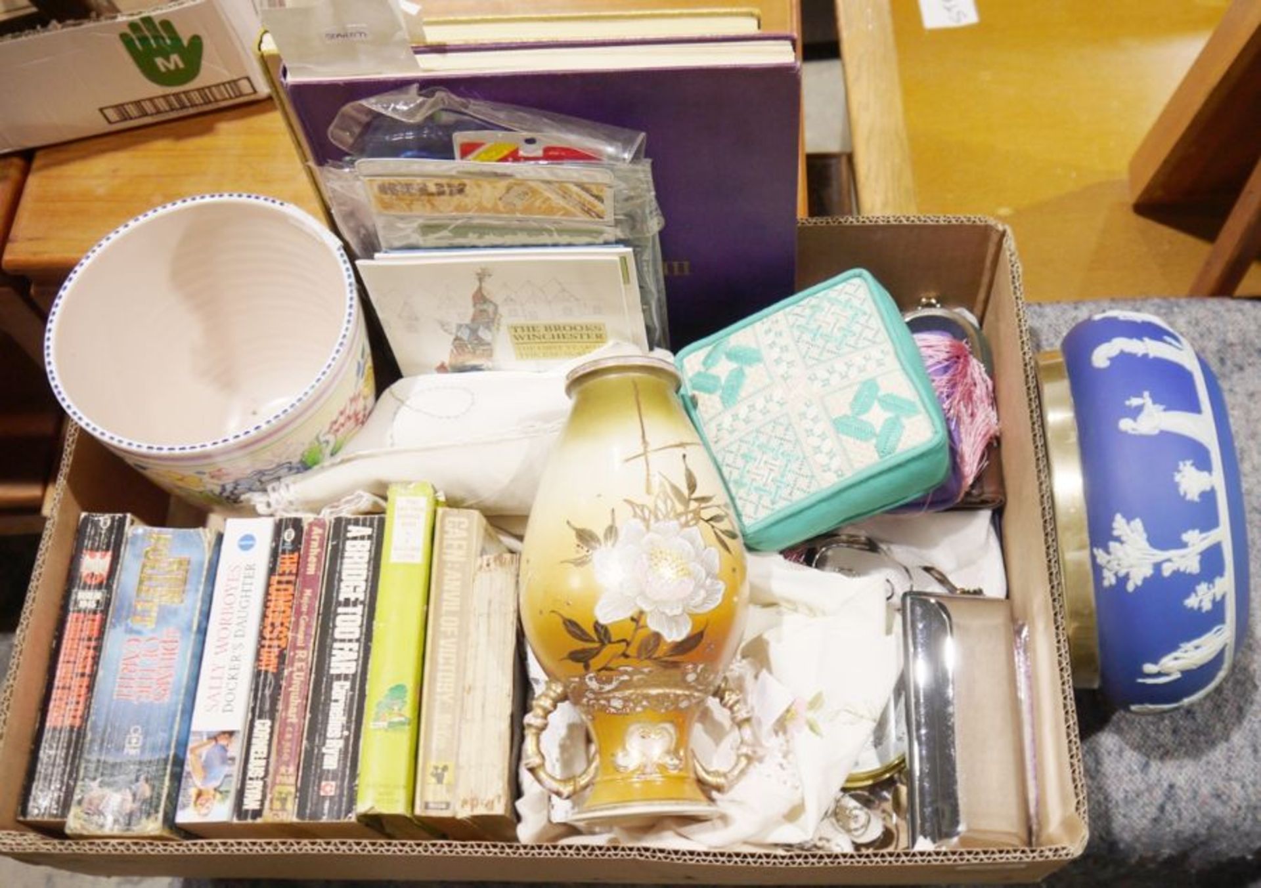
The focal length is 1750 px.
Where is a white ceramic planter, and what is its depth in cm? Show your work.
Pixel: (213, 345)
Edge pixels: (47, 330), (370, 358)
Apparent size = sqrt((370 - 47)^2 + (358 - 330)^2) = 324 px
True size: about 19.3 cm
Depth = focal length * true size / apparent size = 1750 * 19.3 / 324 = 104.2 cm
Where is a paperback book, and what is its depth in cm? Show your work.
Pixel: (396, 665)
Edge pixels: (383, 831), (411, 484)
Apparent size = sqrt((411 - 383)^2 + (831 - 484)^2) = 348 px
True size: about 18.7 cm
Depth = focal length * true size / apparent size = 1750 * 18.7 / 348 = 94.0 cm
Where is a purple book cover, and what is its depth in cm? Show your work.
Pixel: (690, 167)
Edge pixels: (289, 83), (796, 212)
Apparent size = sqrt((796 - 289)^2 + (212 - 83)^2) = 523 px
True size: about 28.2 cm
Depth = focal length * true size / apparent size = 1750 * 28.2 / 523 = 94.4 cm
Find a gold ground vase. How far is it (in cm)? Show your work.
Pixel: (634, 594)
Edge pixels: (623, 360), (642, 822)
Apparent size = sqrt((642 - 623)^2 + (822 - 360)^2) = 462 px
True size: about 23.1 cm
Depth = focal length * true size / apparent size = 1750 * 23.1 / 462 = 87.5 cm
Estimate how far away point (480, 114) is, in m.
0.923
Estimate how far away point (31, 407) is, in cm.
128.4
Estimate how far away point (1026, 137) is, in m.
1.358
